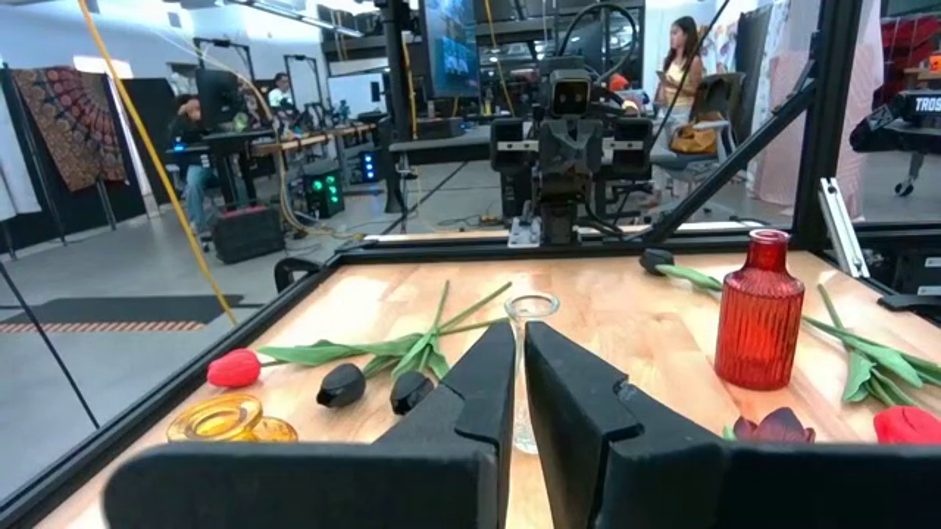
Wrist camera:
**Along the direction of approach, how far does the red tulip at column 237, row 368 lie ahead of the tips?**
0.293m

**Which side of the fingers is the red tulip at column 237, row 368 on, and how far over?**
0.236m left

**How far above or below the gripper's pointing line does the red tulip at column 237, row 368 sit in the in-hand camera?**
0.186m down

